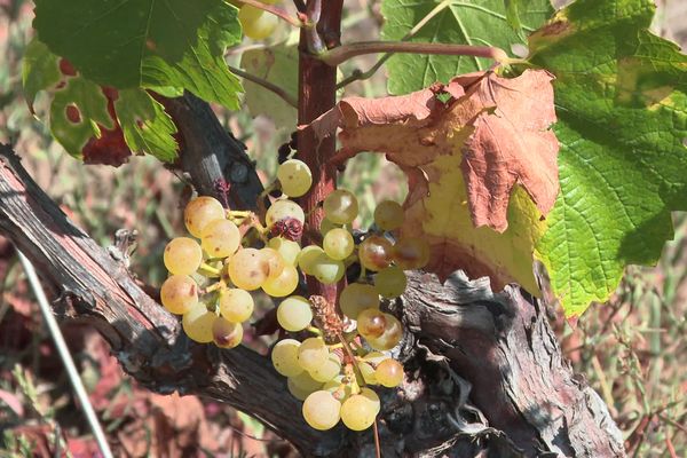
Query: What does the sunburned grape at 202,214 measure lengthwise?
Result: 15 mm.
Query: 100 mm wide hole, the yellowing leaf at 466,165 pass or not
A) Yes B) No
Result: A)
Query: How much distance lies between the yellowing leaf at 466,165 and the pink-tinged grape at 247,269, point to point?
A) 41 mm B) 28 mm C) 60 mm D) 88 mm
Result: D)
